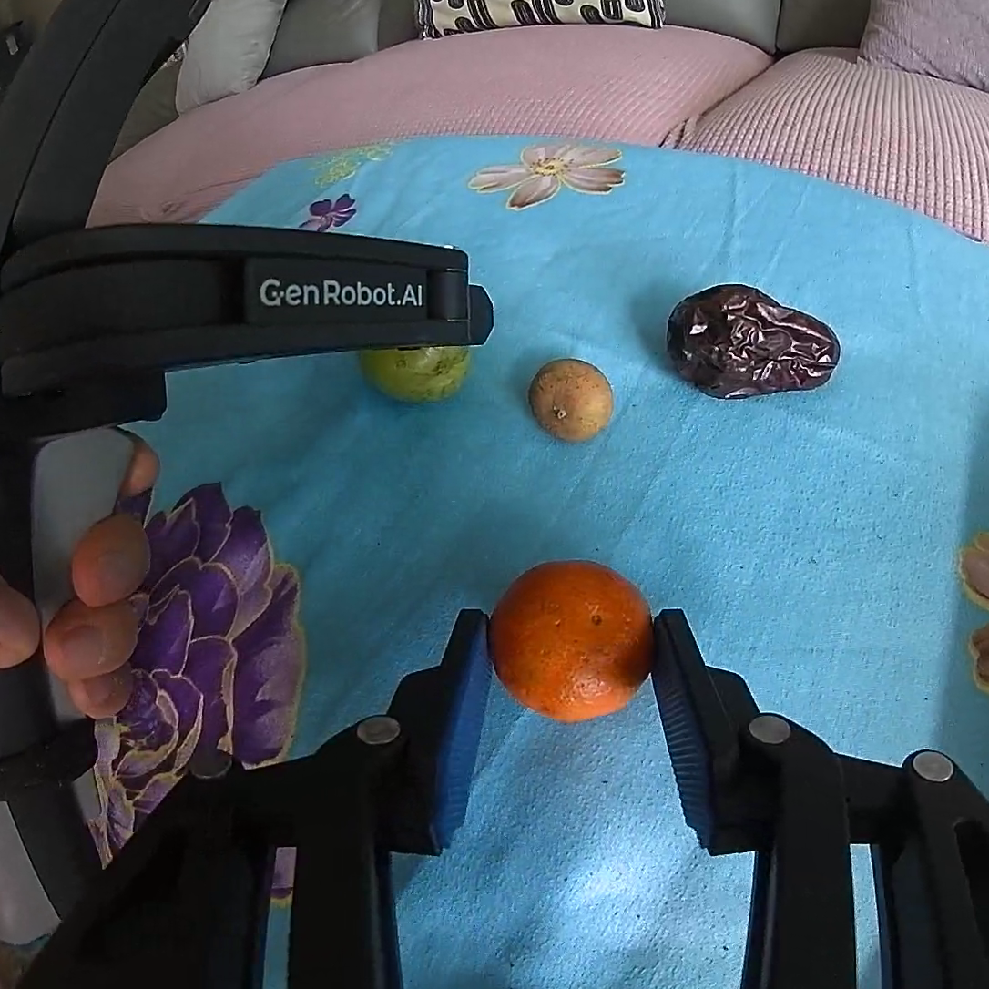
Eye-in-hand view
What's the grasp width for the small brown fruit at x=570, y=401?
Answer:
2.6 centimeters.
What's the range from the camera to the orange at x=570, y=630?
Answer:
10.9 centimeters.
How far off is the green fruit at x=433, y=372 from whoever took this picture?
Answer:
17.4 centimeters.
